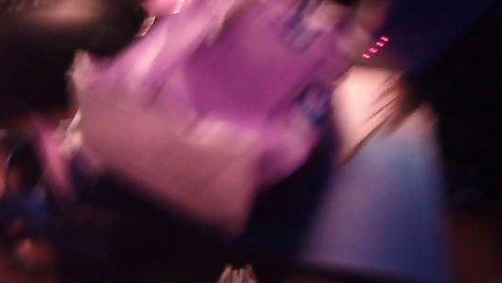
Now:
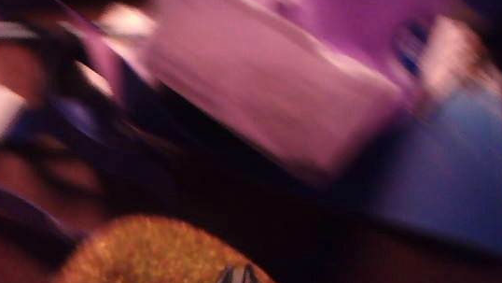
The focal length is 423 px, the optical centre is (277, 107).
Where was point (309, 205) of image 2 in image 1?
[237, 256]
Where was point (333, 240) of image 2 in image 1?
out of view
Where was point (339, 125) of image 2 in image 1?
[229, 182]
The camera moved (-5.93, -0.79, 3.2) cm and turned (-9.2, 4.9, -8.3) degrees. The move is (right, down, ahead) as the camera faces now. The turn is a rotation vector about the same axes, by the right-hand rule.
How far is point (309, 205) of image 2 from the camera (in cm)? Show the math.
Same point in image 1: (237, 256)
Lens distortion: small
With the camera's turn undone = (237, 256) rotated by (9.2, -4.9, 8.3) degrees = (187, 175)
Shift in x = 187 - 309 = -122 px
Pixels from centre = 187 - 277 = -90 px
Depth = (focal length * move right - pixels from centre * move ahead) / shift = (423 * (-5.93) - (-90) * 3.2) / (-122) = (-2508.39 - (-288)) / (-122) = -2220.39 / (-122) = 18.2 cm
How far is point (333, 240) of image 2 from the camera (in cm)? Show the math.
Same point in image 1: out of view, so can't triangulate
Depth: about 17.9 cm
